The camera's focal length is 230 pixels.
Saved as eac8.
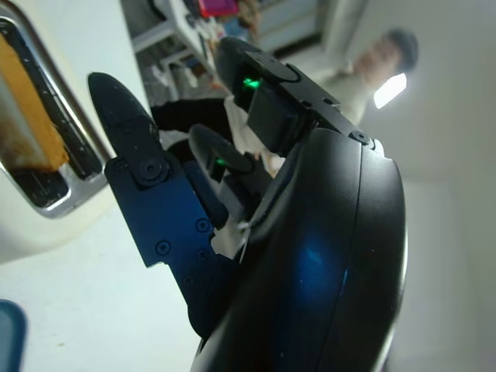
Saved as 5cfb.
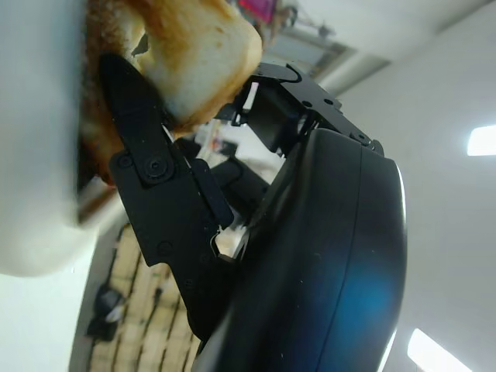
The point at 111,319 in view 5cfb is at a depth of one hundred six inches.
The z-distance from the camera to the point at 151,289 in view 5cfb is one hundred nine inches.
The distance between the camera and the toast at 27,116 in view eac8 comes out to six inches.
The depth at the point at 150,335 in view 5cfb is one hundred eleven inches.
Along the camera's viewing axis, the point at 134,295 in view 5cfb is one hundred seven inches out.
